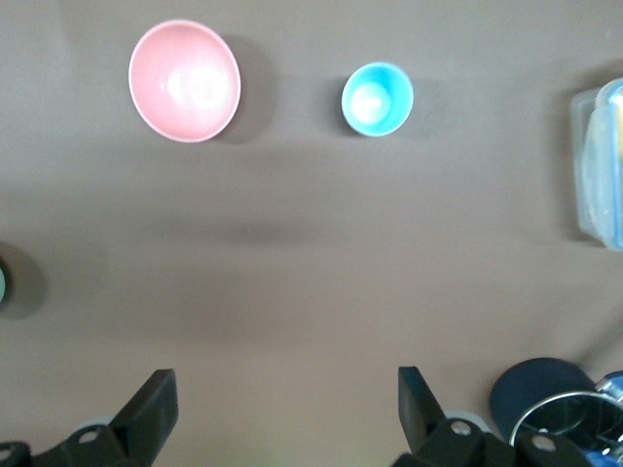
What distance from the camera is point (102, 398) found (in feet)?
2.137

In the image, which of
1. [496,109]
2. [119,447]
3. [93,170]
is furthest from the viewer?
[93,170]

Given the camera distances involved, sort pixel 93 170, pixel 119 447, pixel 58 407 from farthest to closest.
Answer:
pixel 58 407 → pixel 93 170 → pixel 119 447

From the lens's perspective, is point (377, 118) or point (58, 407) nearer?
point (377, 118)

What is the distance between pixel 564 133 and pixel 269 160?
15.36 inches

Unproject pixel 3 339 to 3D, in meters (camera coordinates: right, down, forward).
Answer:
(-0.521, 0.175, 0.626)

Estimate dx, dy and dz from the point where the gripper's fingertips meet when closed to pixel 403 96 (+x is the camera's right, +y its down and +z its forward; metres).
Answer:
(0.119, -0.226, 0.288)

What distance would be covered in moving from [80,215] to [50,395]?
0.348 metres

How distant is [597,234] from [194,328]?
587 millimetres

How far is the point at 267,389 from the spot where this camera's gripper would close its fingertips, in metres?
0.506

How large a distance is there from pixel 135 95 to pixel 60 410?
575 millimetres

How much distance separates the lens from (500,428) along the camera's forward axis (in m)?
0.569

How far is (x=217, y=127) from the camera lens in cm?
48.4

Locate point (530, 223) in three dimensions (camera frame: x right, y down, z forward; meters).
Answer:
(0.301, -0.016, 0.522)

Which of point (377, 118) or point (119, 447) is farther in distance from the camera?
point (377, 118)

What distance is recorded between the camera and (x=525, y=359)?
581mm

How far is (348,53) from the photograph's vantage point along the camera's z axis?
47.6 cm

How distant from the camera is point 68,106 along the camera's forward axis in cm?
51.5

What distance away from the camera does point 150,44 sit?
45.3 centimetres

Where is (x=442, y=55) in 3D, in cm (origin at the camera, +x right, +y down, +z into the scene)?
(16.1, -22.5, 47.0)

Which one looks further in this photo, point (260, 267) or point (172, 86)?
point (260, 267)

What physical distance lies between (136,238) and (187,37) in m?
0.292

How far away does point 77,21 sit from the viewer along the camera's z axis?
48.4 cm

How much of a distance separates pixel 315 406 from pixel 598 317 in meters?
0.456

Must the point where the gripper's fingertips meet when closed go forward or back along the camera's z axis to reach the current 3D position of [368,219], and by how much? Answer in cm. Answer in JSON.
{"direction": "forward", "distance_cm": 37.0}

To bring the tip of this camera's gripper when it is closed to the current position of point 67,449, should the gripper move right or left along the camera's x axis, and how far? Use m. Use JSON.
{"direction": "left", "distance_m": 0.054}

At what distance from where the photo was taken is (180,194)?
0.541 meters
